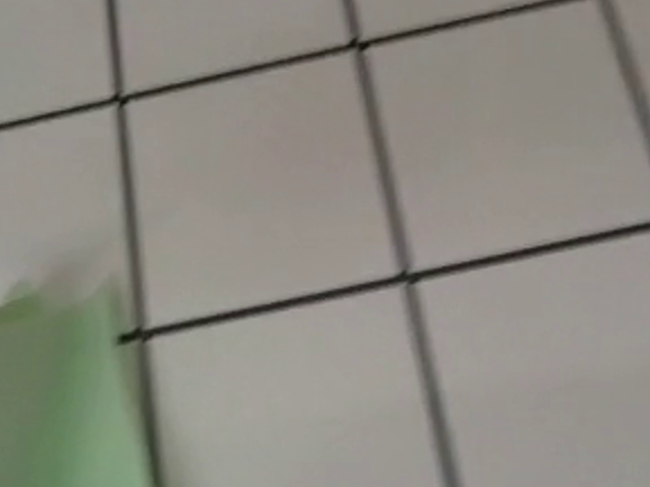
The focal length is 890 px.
Along the camera's viewing axis, the point at (265, 228) is 33.8 cm out.
In this image, the depth of the point at (628, 109) is roughly 33.1 cm.
The point at (540, 154) sits 33.1 cm from the camera.
By my estimate, the point at (572, 382) is 30.3 cm from the camera.
From the point at (540, 154) to the point at (400, 350) it is 9.1 cm.
The camera depth at the point at (400, 350) is 31.5 cm.
From where the picture was taken, the point at (445, 172) is about 33.4 cm away.
